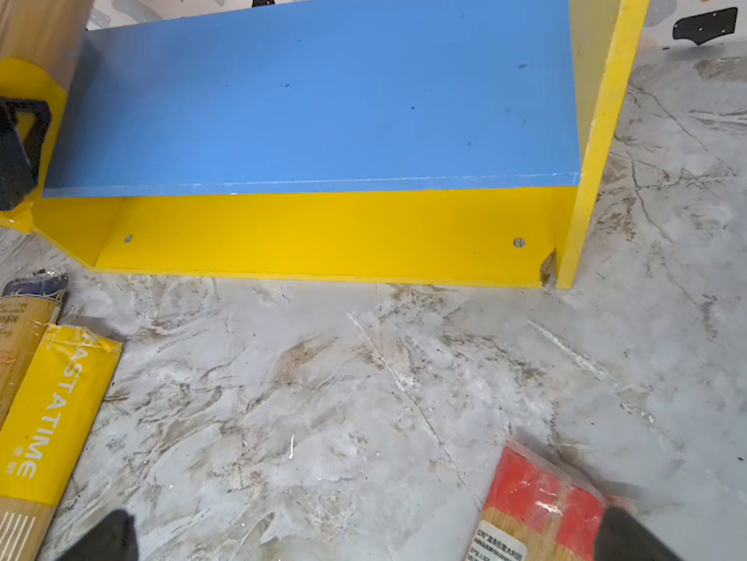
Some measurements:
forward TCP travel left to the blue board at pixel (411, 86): 12.0 inches
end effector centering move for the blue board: right: 1.5 inches, then up: 1.7 inches
